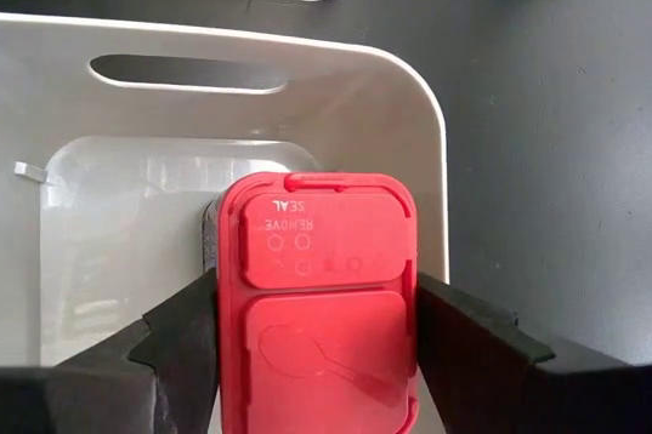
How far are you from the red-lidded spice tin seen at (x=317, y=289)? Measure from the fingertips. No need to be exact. about 3 cm
